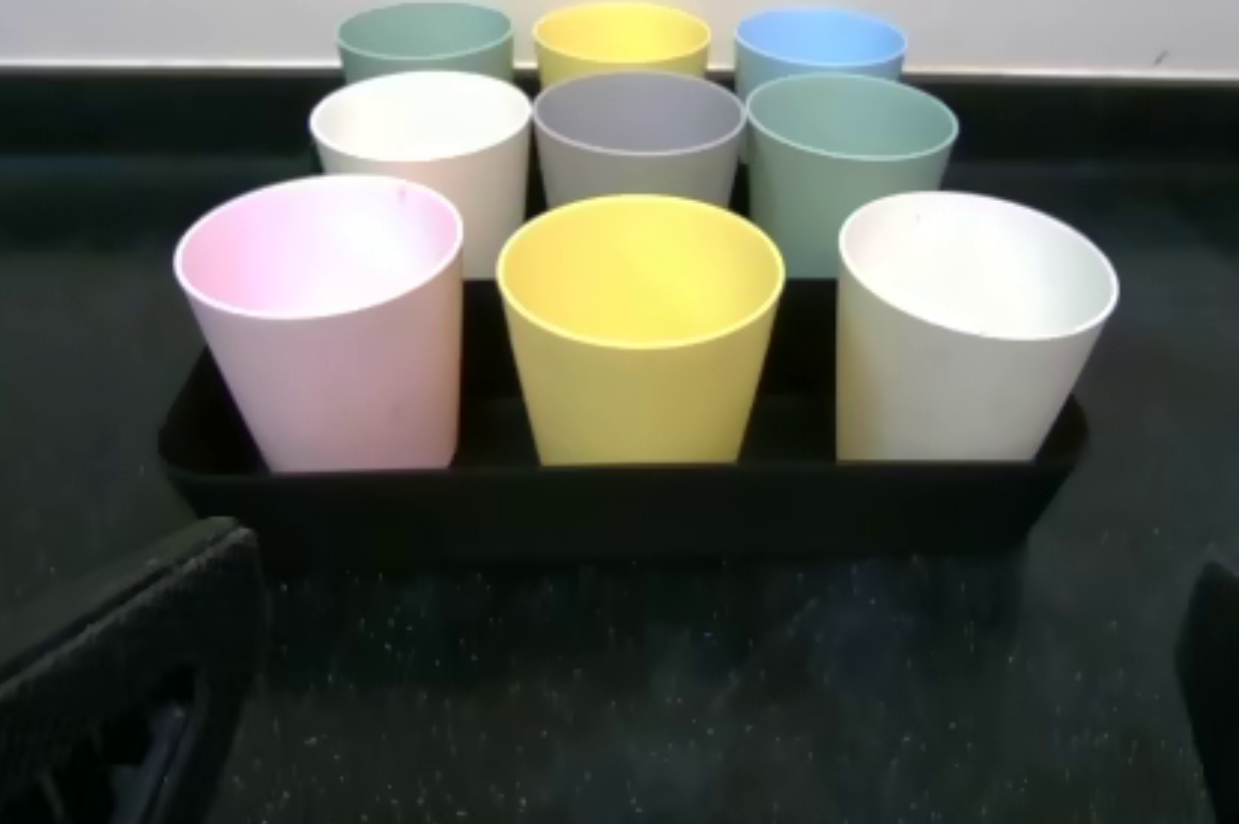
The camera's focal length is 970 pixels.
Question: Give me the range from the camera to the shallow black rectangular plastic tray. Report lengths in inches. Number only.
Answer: 11

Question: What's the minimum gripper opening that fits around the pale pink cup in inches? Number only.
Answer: 3

